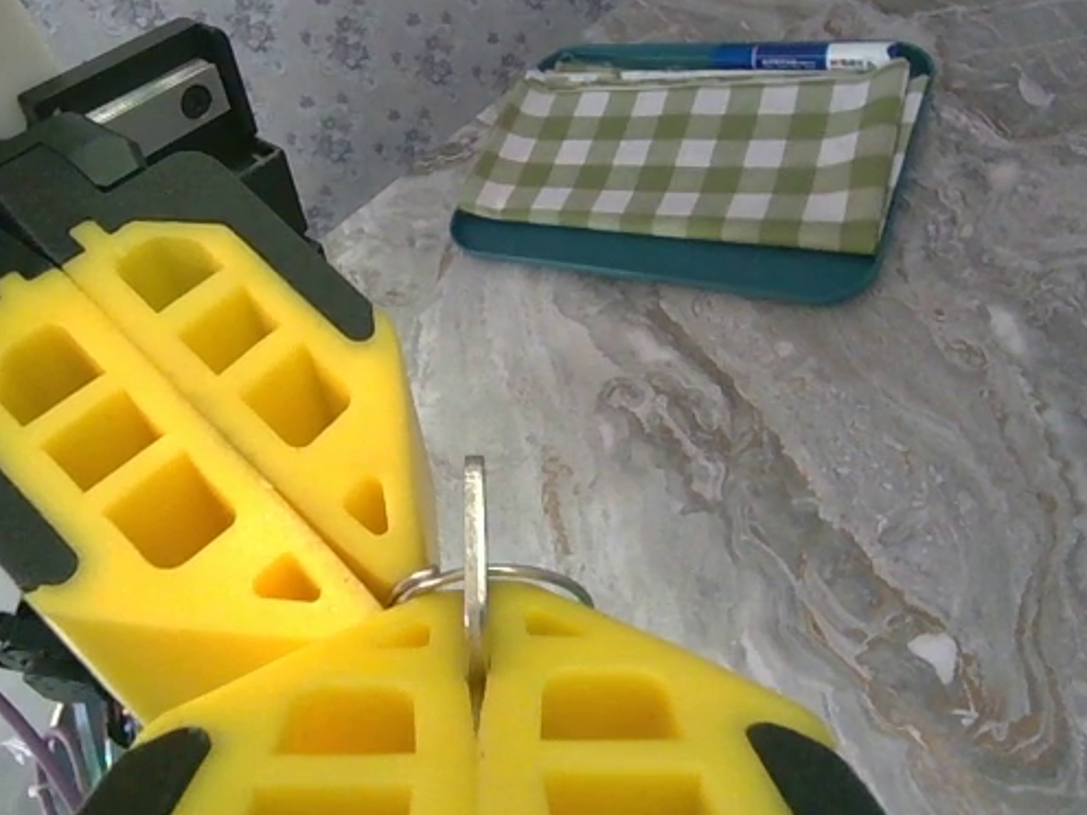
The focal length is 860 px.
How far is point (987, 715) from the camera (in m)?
0.36
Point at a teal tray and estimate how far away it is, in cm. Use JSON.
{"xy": [796, 274], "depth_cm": 51.9}
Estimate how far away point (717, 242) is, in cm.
55.6
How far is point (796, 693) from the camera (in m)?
0.40
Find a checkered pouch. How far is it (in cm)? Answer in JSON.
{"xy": [752, 158], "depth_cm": 58.3}
